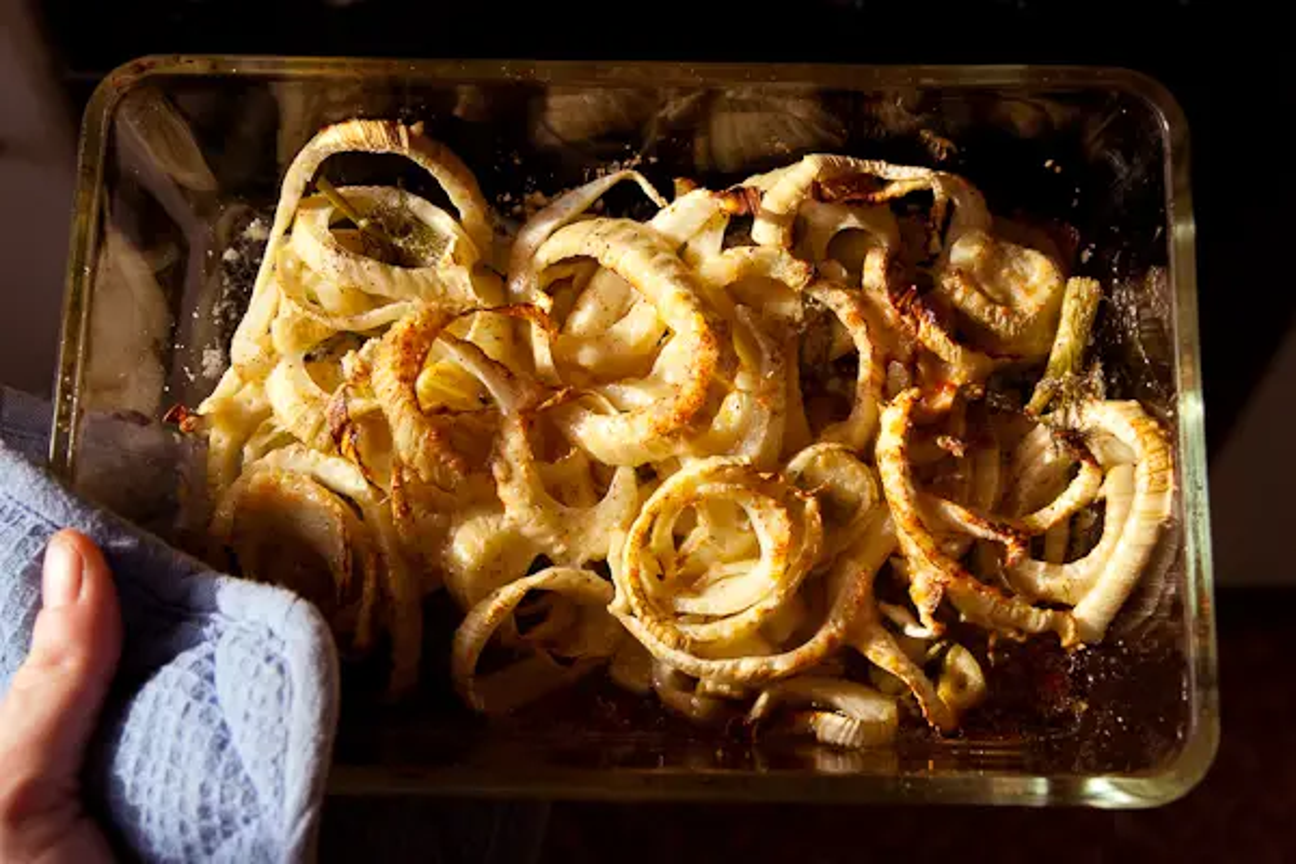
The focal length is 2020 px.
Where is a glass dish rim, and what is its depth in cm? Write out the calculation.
Location: (733, 72)
Opposite edges: (85, 150), (1208, 625)
Apparent size = sqrt((1208 - 85)^2 + (625 - 150)^2) = 1219 px
Physical size ≈ 31.5 cm
Depth = focal length * physical size / apparent size = 2020 * 31.5 / 1219 = 52.2 cm
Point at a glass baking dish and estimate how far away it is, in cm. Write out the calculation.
Location: (666, 126)
Opposite edges: (78, 204), (1202, 515)
Apparent size = sqrt((1202 - 78)^2 + (515 - 204)^2) = 1166 px
Physical size ≈ 32.0 cm
Depth = focal length * physical size / apparent size = 2020 * 32.0 / 1166 = 55.4 cm
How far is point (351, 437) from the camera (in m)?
0.527
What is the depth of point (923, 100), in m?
0.558
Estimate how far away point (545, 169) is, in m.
0.577
